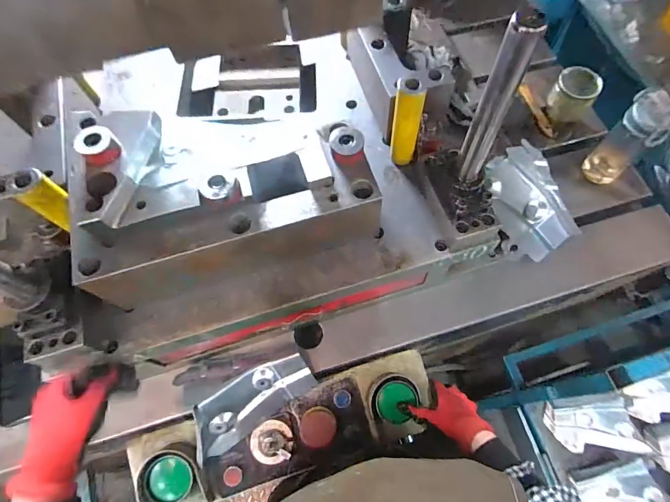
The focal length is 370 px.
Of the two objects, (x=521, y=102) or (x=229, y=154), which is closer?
(x=229, y=154)

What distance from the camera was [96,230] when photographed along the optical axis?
1.444ft

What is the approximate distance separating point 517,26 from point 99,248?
492 millimetres

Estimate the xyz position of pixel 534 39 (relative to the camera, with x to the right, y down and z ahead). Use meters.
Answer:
(0.175, -0.183, 0.325)

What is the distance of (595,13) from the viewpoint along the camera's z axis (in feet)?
5.534

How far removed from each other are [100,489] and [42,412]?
2.536ft

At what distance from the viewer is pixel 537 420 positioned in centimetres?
92.0

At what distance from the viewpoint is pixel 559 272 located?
2.448 ft

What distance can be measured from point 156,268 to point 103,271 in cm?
6.6

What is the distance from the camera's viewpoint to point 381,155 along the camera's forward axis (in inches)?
24.91

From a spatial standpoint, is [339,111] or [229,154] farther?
[339,111]

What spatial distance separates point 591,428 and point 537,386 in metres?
0.148

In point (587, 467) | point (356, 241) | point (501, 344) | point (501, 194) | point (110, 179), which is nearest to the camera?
point (110, 179)

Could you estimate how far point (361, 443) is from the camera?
58.7 centimetres

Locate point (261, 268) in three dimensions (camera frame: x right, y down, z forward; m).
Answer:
(-0.102, 0.027, 0.532)

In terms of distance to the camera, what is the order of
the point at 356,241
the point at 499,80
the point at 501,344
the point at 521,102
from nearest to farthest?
1. the point at 499,80
2. the point at 356,241
3. the point at 521,102
4. the point at 501,344

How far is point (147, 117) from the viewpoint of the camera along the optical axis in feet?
1.586

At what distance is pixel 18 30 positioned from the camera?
0.843ft

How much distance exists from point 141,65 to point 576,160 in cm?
88.5

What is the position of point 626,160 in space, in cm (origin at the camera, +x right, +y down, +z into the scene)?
(54.1, -16.6, 66.4)

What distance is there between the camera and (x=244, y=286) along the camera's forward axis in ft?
1.745

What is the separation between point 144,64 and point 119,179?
1.423 ft

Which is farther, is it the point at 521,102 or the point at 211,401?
the point at 521,102
